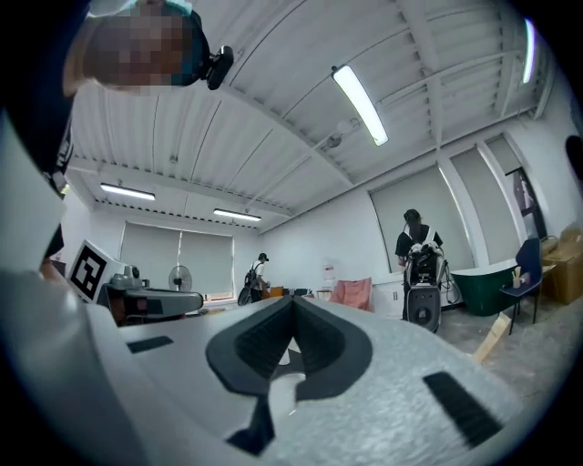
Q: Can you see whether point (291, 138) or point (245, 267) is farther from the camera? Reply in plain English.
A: Point (245, 267), by depth.
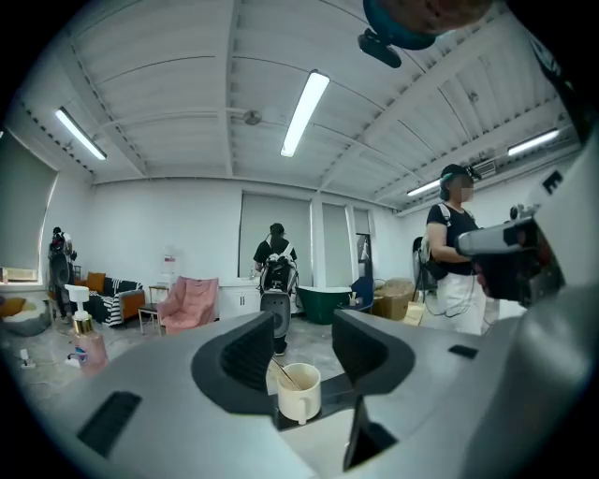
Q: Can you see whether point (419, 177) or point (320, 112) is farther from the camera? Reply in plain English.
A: Point (419, 177), by depth.
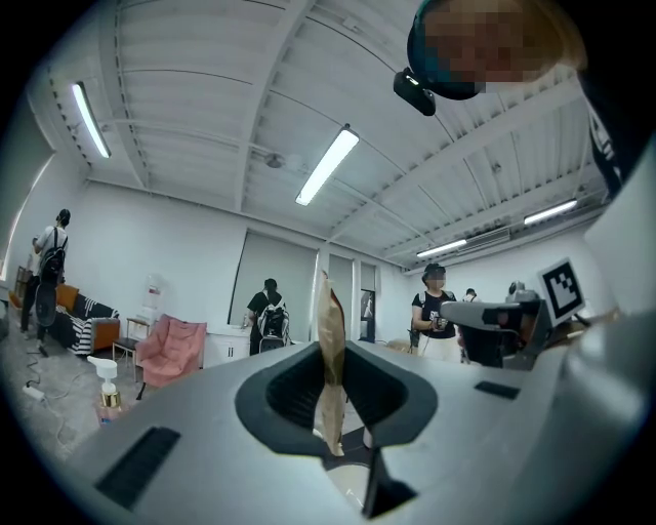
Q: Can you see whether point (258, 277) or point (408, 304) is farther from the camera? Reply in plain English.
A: Point (408, 304), by depth.
